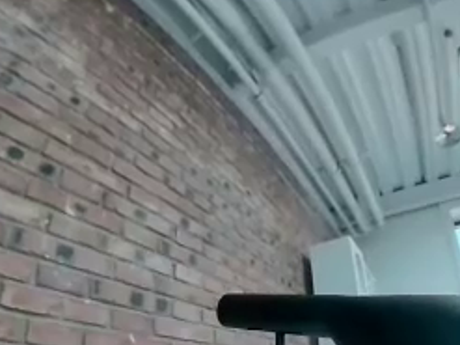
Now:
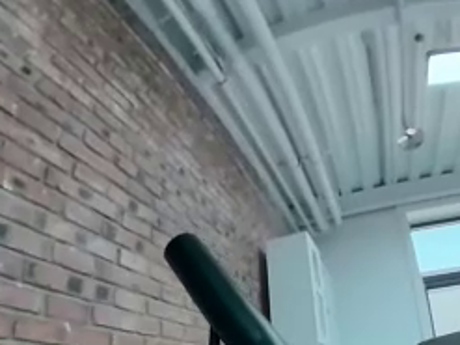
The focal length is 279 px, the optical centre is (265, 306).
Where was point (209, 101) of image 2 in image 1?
[247, 114]
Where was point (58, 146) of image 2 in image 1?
[113, 171]
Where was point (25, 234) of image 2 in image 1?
[89, 254]
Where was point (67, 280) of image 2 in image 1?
[130, 295]
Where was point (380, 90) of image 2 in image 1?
[414, 88]
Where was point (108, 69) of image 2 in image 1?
[151, 93]
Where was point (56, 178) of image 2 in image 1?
[114, 201]
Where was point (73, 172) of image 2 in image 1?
[128, 194]
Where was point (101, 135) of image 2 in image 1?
[151, 157]
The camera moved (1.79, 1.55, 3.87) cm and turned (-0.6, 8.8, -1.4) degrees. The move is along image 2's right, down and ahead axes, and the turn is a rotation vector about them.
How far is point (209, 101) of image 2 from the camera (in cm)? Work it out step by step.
Same point in image 1: (247, 114)
Lens distortion: too large to triangulate
Depth by eye ≈ 137.4 cm
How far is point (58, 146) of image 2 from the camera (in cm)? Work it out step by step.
Same point in image 1: (113, 171)
Lens distortion: too large to triangulate
Depth by eye ≈ 54.6 cm
